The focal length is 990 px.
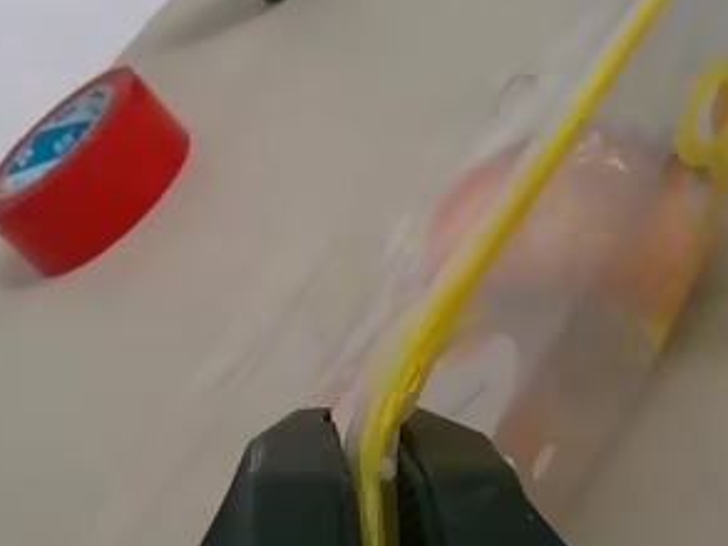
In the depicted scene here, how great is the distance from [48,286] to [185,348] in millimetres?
175

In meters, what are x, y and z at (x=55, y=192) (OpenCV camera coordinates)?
(-0.154, -0.040, 0.479)

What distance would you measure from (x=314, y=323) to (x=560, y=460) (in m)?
0.134

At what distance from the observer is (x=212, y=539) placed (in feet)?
0.239

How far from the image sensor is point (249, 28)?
0.608 metres

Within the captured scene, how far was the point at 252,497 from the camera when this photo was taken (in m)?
0.074

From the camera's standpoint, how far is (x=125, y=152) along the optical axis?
490 millimetres

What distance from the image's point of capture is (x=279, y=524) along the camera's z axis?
0.071 m

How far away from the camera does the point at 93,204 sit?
0.486m

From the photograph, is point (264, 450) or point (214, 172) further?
point (214, 172)

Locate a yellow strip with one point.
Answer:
(532, 179)

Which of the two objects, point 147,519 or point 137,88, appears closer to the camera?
point 147,519

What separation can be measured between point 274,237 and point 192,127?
0.179m

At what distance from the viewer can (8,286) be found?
548 millimetres

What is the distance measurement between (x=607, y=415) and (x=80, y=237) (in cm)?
34.3

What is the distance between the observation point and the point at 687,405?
8.35 inches

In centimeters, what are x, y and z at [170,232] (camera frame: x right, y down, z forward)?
(-9.3, -2.0, 46.5)

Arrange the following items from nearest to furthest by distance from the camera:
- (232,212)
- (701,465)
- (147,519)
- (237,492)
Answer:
(237,492) < (701,465) < (147,519) < (232,212)
